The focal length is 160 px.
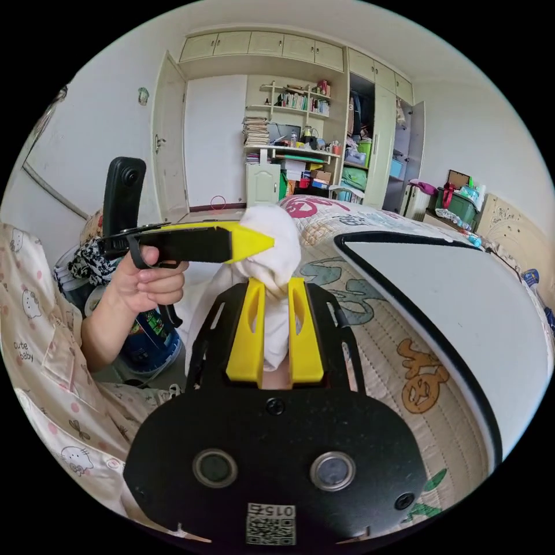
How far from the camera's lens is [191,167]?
2.18 m

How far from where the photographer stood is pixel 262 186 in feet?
6.59

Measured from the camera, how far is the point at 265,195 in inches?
82.28

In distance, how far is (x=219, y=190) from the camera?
2.51 m

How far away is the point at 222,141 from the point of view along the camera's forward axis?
2.01 m

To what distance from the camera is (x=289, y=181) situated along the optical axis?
2.23m

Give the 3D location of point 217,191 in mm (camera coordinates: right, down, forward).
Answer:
(-1054, -1589, 2515)

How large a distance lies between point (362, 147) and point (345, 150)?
355 millimetres

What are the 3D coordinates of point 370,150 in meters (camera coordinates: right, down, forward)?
(1.431, -2.025, 1.789)

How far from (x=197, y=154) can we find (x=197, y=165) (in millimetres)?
197

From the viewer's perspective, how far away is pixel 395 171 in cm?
200.4

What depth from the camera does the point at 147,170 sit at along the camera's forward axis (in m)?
1.21

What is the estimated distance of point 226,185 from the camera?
8.104 feet

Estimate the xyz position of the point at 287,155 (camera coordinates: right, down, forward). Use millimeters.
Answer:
(125, -1721, 1847)
